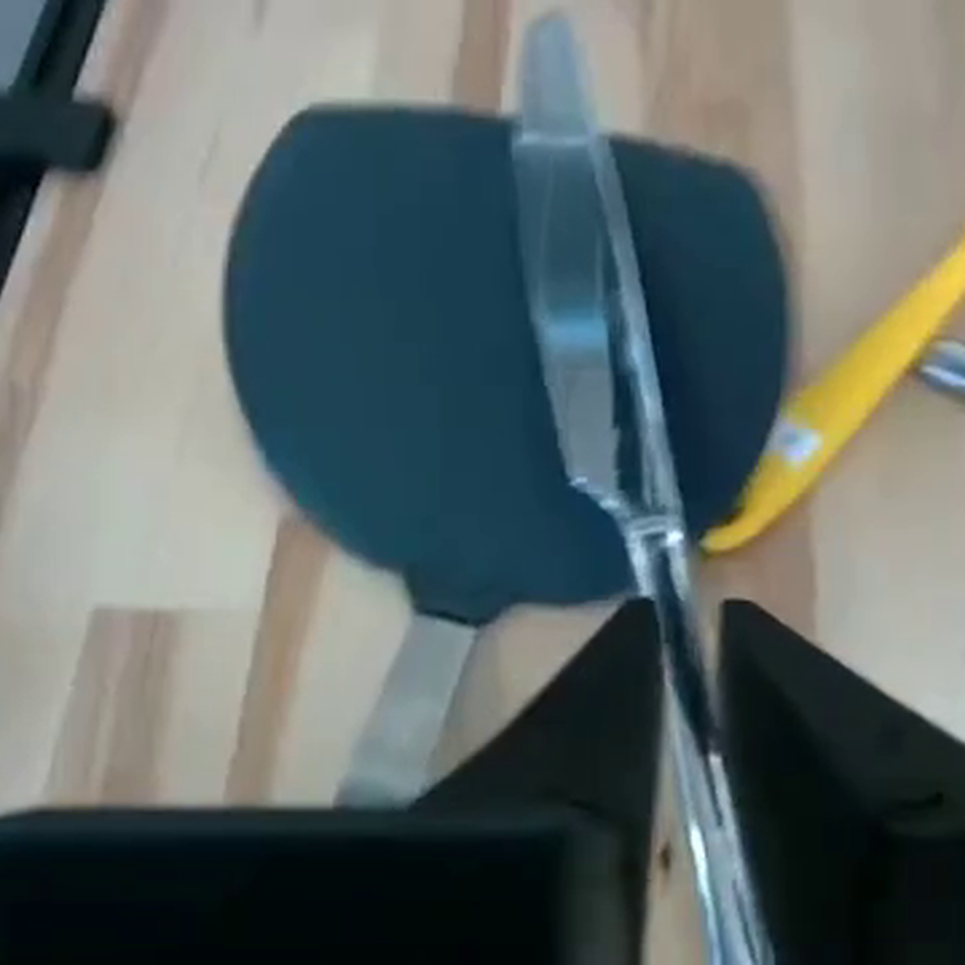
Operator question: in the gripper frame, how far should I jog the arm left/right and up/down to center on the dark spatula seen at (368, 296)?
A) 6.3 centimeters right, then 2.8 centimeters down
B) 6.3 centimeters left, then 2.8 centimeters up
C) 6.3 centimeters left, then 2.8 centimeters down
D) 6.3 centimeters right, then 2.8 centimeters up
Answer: B
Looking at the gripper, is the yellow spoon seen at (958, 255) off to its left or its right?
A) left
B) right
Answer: B
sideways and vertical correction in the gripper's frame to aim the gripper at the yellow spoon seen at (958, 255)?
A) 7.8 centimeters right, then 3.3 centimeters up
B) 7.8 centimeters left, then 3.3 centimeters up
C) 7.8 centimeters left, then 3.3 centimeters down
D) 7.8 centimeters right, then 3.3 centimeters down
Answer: A
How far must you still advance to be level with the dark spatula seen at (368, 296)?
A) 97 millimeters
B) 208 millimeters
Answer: A
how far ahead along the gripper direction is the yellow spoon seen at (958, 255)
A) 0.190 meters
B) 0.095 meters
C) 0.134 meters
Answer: C
